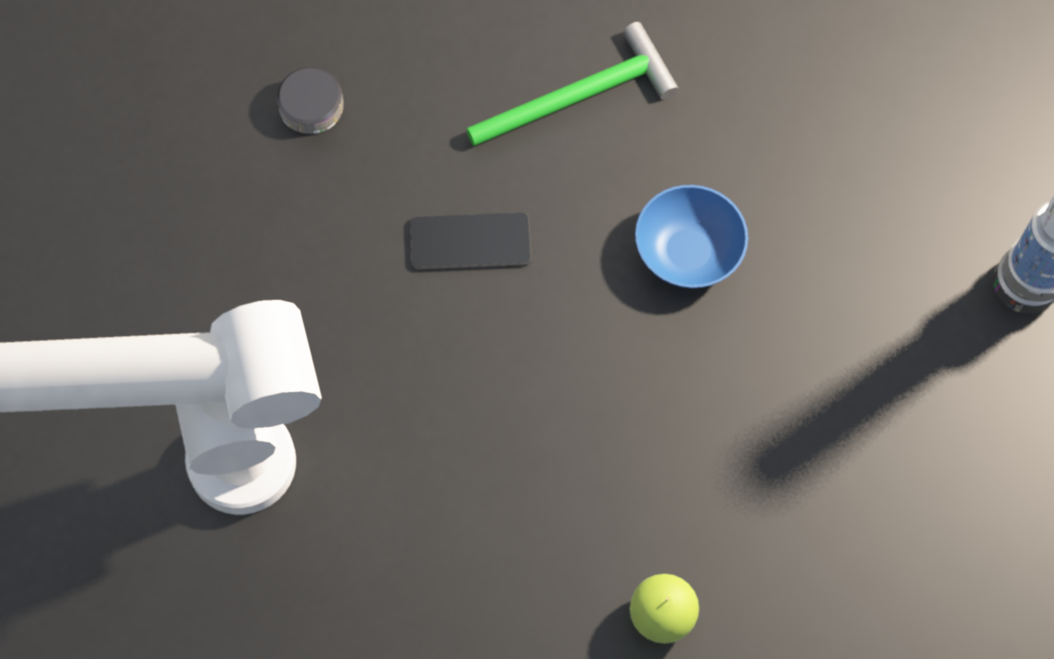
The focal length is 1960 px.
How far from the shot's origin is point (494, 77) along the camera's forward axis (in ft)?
8.634

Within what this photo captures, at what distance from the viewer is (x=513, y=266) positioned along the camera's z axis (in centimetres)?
252.5

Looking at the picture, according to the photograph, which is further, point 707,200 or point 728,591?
point 707,200

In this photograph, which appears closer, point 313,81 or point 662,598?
point 662,598

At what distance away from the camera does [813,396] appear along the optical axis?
8.089 ft

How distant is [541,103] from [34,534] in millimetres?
849

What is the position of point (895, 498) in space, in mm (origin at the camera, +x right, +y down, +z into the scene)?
(453, 208, 2417)

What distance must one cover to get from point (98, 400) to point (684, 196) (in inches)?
31.97

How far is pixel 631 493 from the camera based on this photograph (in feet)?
7.923

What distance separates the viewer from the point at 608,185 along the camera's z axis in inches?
101.30

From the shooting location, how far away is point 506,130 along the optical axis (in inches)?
101.77

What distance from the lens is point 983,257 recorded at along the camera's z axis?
2541 millimetres

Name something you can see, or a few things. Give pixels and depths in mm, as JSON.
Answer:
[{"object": "bowl", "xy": [692, 236], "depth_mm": 2542}]

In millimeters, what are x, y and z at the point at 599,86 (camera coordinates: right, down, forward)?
(95, -321, 2604)

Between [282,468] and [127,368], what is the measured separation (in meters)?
0.312

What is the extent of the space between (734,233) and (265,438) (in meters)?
0.685

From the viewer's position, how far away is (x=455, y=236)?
253.4 centimetres

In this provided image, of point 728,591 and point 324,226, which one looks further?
point 324,226
